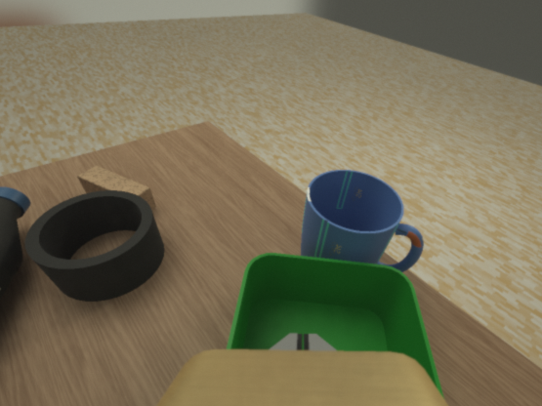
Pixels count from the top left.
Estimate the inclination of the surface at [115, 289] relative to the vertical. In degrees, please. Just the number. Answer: 0
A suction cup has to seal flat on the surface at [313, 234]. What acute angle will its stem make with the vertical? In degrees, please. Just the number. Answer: 89
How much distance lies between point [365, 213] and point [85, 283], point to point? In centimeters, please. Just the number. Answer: 25.2
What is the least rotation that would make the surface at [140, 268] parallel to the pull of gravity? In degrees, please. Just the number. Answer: 0
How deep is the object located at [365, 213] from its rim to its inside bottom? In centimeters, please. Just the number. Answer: 8.7
